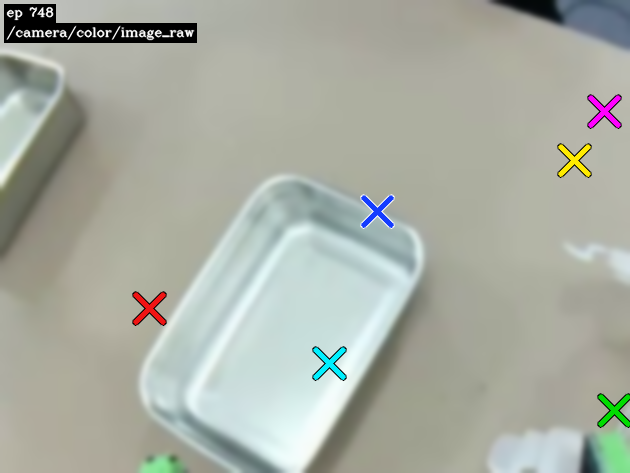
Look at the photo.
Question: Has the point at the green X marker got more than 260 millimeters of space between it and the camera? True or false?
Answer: True.

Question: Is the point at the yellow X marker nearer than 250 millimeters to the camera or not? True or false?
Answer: False.

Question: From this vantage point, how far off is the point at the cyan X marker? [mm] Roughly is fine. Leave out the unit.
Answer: 457

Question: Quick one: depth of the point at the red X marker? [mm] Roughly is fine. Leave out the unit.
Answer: 504

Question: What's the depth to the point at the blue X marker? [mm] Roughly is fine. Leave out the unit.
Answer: 451

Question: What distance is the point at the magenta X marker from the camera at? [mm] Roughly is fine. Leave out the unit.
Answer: 489

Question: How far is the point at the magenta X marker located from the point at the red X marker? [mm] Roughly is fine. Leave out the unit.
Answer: 379

